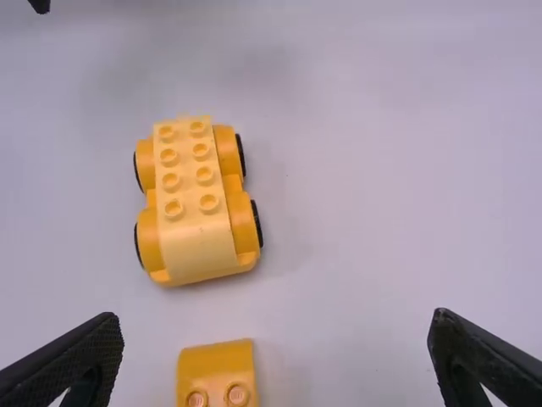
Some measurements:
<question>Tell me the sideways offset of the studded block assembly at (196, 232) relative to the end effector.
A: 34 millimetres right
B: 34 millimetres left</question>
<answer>B</answer>
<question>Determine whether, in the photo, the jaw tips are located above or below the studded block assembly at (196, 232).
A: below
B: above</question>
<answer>A</answer>
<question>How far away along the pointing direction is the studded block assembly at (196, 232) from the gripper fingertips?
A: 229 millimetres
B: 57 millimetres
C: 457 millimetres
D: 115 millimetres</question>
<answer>B</answer>
